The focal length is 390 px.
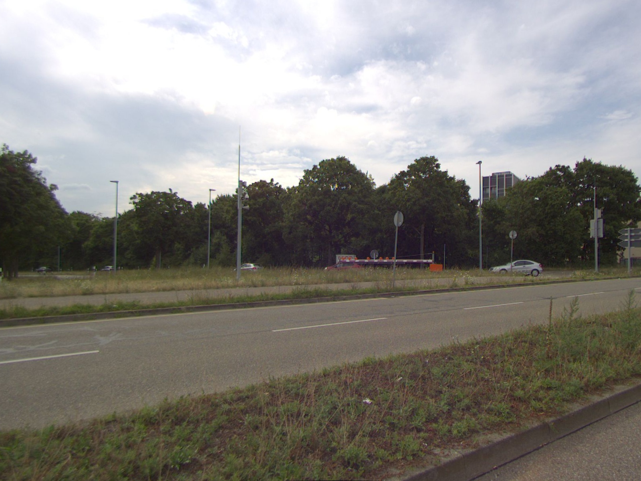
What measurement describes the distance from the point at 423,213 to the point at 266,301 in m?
33.6

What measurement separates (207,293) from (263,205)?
41.1 meters

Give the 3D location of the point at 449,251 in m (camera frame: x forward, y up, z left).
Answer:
(53.70, -1.43, -17.77)

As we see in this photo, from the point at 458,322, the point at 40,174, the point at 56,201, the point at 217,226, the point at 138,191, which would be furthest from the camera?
the point at 217,226

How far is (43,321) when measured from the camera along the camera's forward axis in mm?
8980

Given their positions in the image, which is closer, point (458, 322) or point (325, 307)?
point (458, 322)

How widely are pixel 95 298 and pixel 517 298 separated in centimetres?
1307

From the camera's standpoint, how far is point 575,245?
4284 cm

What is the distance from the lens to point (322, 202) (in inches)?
1657

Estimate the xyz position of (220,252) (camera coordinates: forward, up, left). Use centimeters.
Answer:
(5773, -167, 1437)

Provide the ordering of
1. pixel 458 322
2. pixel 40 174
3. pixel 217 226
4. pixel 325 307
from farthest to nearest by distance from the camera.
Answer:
pixel 217 226 > pixel 40 174 > pixel 325 307 > pixel 458 322

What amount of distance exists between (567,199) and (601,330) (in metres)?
48.9

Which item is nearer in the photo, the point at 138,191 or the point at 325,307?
the point at 325,307

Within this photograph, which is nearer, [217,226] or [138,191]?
[138,191]

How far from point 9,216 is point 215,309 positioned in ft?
108

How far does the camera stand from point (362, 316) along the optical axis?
29.8 feet

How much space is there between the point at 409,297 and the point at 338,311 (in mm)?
4136

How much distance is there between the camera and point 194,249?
216 feet

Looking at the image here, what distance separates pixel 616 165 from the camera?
1791 inches

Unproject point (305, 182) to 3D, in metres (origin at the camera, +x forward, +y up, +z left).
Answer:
(45.24, 6.41, 1.66)

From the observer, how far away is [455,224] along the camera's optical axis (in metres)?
45.3

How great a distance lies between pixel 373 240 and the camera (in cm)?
5087

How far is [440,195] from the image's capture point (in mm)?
42452
